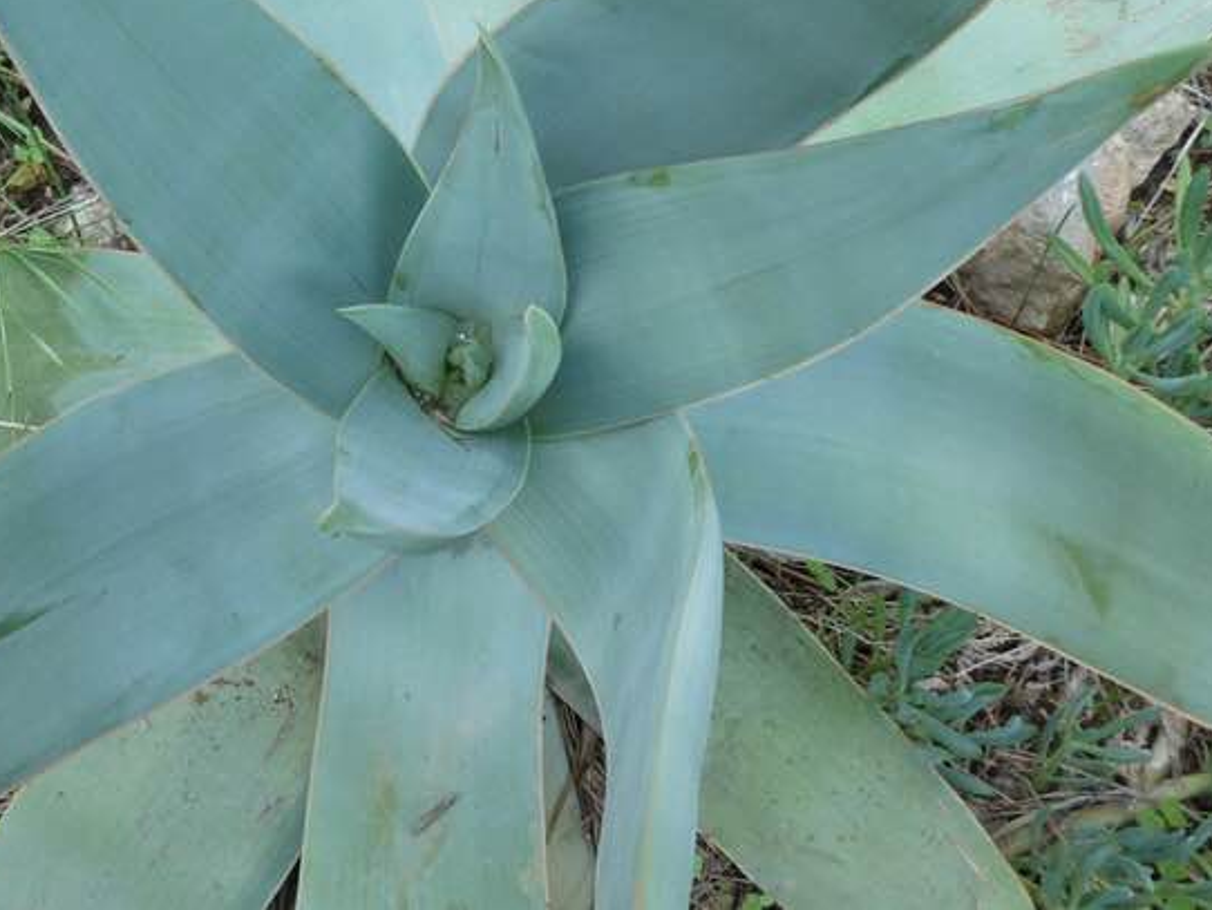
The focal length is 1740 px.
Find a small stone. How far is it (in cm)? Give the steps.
Pixel: (1031, 231)
Endpoints: (987, 316), (1186, 95)
Span in the image = √((1186 - 987)² + (316 - 95)²) = 297 px
Real span ≈ 14.2 cm
Depth = focal length · real span / span in the image = 1740 · 14.2 / 297 = 83.2 cm
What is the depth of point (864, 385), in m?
0.589
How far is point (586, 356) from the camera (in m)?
0.541
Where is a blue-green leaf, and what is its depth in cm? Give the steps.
Pixel: (428, 741)
Endpoints: (410, 902), (455, 548)
Span in the image = √((455 - 410)² + (902 - 548)²) = 357 px
Real span ≈ 11.9 cm
Depth = focal length · real span / span in the image = 1740 · 11.9 / 357 = 58.0 cm
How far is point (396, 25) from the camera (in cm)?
63.2
